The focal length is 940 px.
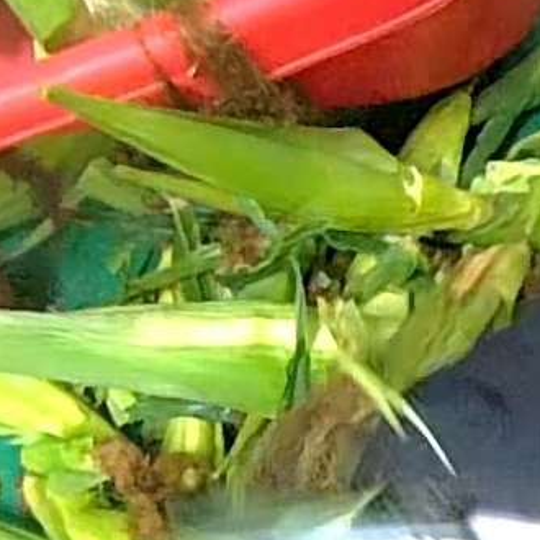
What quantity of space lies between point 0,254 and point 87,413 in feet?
0.375

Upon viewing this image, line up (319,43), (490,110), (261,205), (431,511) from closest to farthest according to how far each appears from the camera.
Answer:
(431,511) → (319,43) → (261,205) → (490,110)

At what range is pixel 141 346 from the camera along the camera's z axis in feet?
1.285

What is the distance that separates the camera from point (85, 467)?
0.451m

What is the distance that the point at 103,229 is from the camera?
55.5 cm

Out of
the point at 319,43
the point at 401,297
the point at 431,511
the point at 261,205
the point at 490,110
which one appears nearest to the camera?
the point at 431,511

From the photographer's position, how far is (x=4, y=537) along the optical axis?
1.518 feet

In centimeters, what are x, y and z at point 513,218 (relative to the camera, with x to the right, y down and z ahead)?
(12.4, -2.7, 47.9)

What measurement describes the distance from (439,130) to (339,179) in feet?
0.397

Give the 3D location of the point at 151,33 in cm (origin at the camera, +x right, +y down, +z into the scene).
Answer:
(-4.0, -8.1, 34.5)

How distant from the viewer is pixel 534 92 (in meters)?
0.526

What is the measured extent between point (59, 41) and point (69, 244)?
0.615 ft

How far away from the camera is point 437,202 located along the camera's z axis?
0.444 meters

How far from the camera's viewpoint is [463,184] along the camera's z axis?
1.682 feet

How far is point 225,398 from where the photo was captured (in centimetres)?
40.1

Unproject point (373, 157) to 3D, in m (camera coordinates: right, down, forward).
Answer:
(0.048, -0.051, 0.436)

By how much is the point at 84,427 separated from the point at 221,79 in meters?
0.208

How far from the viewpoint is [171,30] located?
34.2 centimetres

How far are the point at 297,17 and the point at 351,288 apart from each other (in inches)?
5.63

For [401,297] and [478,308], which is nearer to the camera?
[478,308]

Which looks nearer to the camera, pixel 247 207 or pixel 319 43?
pixel 319 43

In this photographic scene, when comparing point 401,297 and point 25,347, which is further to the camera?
point 401,297

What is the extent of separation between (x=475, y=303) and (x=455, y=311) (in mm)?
13
